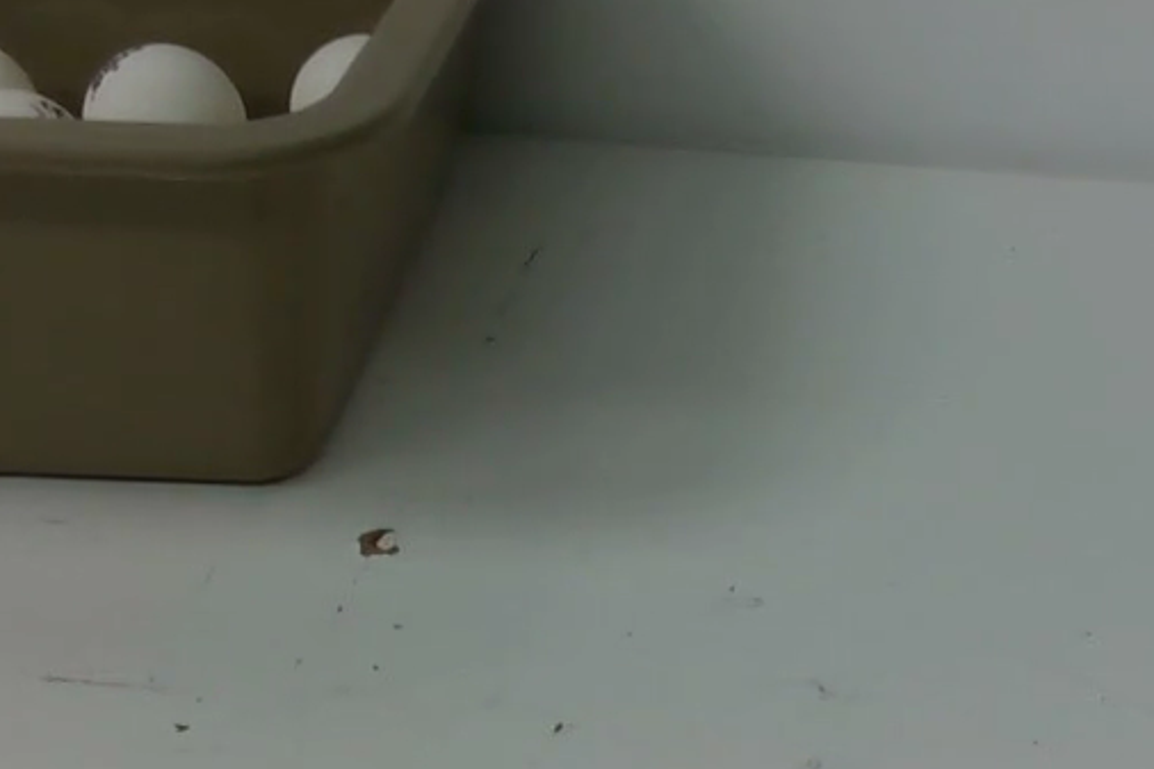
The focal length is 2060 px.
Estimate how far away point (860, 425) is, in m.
0.463
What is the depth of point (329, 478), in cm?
44.6
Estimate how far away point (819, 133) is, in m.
0.586
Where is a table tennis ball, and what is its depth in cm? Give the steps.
Position in the image: (165, 87)
Edge pixels: (92, 83), (231, 83)
Span in the image = 231 - 92 = 139 px
Actual span ≈ 3.3 cm
Depth = focal length · actual span / span in the image = 2060 · 3.3 / 139 = 48.9 cm
